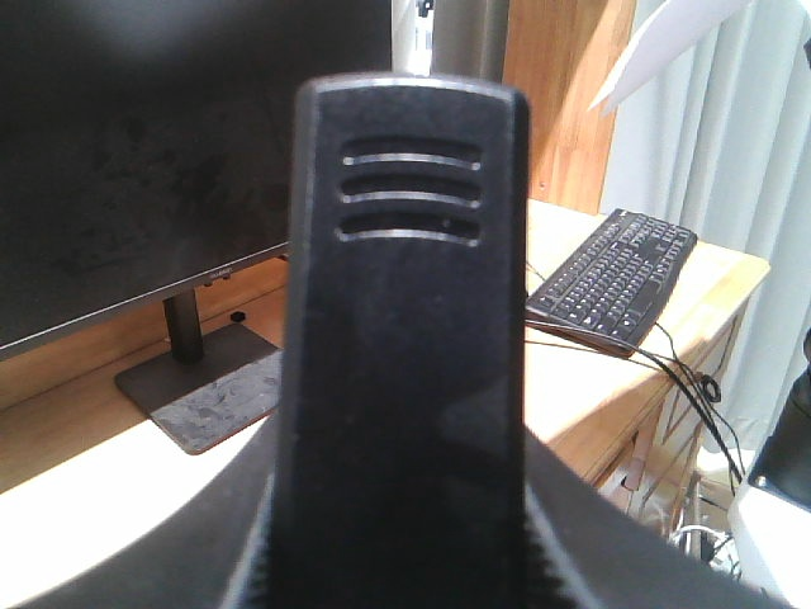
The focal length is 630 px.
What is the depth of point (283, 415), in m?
0.080
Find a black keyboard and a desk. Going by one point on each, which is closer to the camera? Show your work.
Black keyboard: pixel (615, 272), depth ~ 93.0 cm
Desk: pixel (596, 406), depth ~ 69.8 cm
Comparison: 69.8 < 93.0
Closer to the camera: desk
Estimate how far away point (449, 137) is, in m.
0.084
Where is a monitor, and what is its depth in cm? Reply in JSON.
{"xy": [153, 166], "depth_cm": 56.6}
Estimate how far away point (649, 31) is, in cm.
43.5
